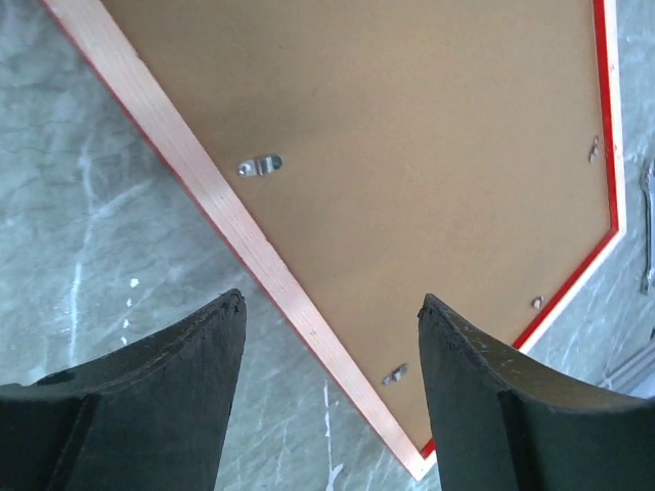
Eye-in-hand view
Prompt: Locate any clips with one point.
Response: (260,163)

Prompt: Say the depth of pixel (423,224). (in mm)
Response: 289

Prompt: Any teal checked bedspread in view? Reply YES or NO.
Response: NO.

